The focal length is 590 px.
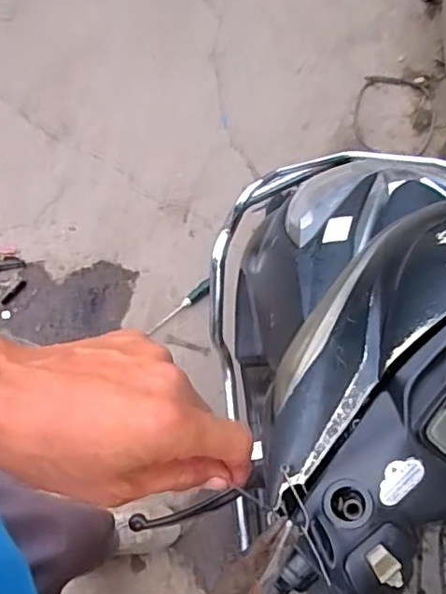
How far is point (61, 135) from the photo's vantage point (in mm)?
1653

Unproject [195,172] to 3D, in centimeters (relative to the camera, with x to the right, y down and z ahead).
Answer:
(-6.7, -33.4, 165.3)

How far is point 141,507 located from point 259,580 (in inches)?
41.62

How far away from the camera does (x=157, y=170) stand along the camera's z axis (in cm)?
170.0

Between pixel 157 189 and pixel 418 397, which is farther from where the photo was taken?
pixel 157 189

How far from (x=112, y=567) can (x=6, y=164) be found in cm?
103.9

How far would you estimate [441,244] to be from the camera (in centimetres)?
43.5

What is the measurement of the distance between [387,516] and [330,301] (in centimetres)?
18.1

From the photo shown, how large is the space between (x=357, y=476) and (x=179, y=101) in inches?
62.36

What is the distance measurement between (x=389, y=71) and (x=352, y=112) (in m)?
0.189

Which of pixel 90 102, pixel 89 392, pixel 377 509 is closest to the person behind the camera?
pixel 89 392

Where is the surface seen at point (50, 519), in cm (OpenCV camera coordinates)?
(-18.4, 24.3, 65.4)

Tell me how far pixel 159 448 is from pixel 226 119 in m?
1.604

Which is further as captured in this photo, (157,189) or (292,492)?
(157,189)

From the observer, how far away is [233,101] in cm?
177.8

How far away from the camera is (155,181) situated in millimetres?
1669

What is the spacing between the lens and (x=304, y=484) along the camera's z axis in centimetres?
38.8

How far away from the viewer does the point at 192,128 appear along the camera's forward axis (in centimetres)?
176.2

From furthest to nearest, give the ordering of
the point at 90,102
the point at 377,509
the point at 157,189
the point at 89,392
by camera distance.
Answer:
the point at 90,102 > the point at 157,189 > the point at 377,509 > the point at 89,392

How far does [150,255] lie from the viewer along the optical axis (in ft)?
5.247

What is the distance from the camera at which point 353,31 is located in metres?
1.828

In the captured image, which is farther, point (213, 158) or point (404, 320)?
point (213, 158)

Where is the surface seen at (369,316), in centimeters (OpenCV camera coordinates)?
(11.1, 1.5, 43.4)
